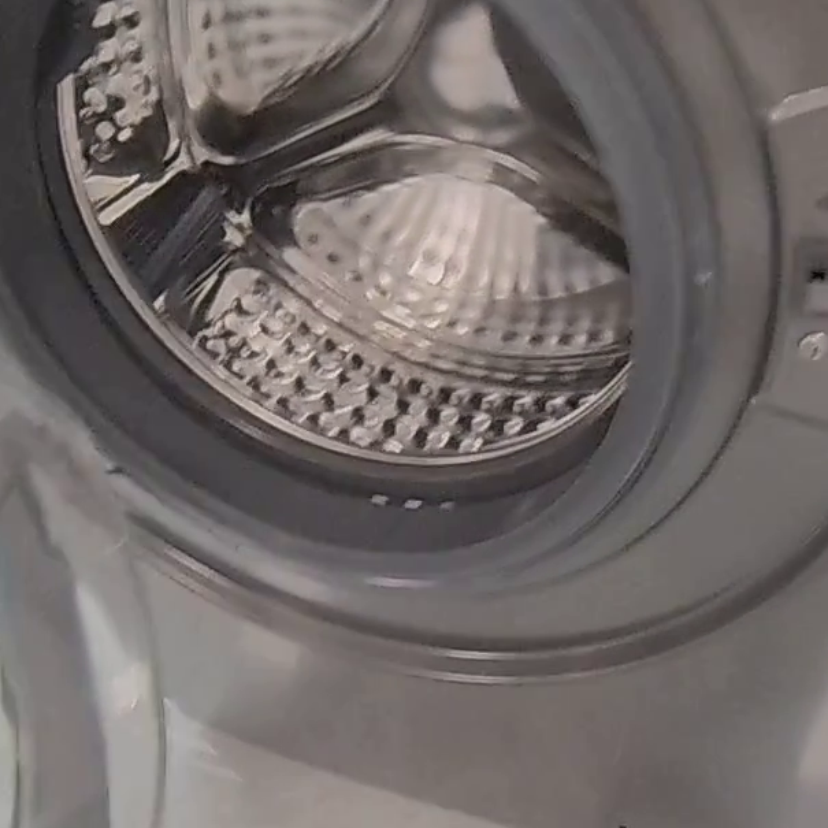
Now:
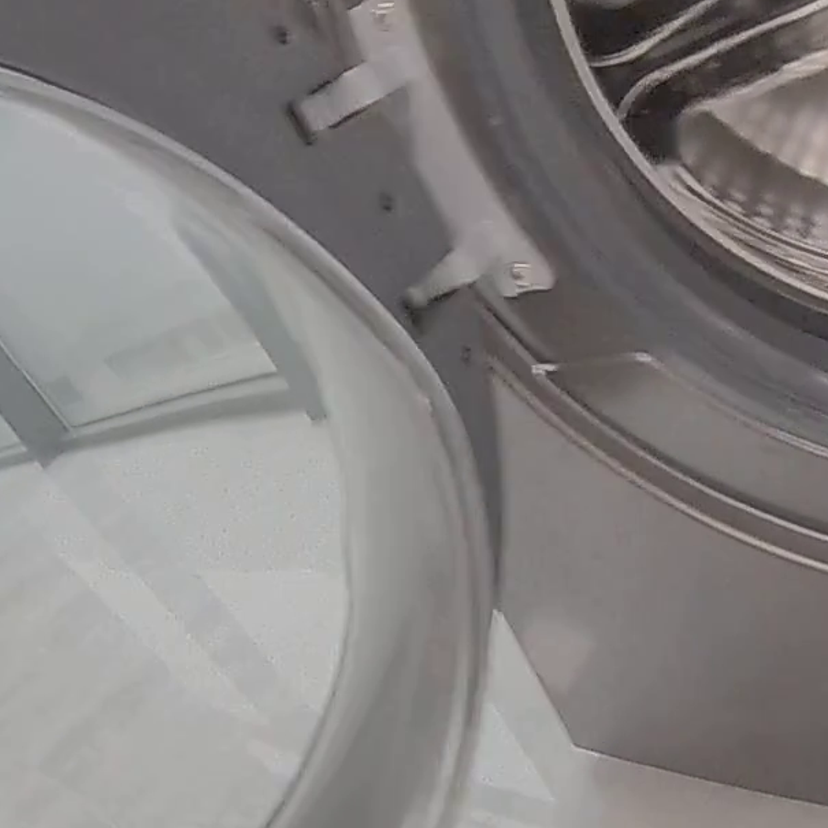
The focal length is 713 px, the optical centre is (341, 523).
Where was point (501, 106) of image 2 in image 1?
[3, 311]
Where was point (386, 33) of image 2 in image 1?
out of view
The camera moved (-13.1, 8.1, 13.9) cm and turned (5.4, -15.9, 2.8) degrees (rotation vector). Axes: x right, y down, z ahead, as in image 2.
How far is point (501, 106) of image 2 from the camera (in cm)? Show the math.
Match in image 1: (3, 311)
Lens distortion: too large to triangulate
Depth by eye ≈ 22.7 cm
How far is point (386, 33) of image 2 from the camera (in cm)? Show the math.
Match in image 1: out of view, so can't triangulate
Depth by eye ≈ 23.2 cm
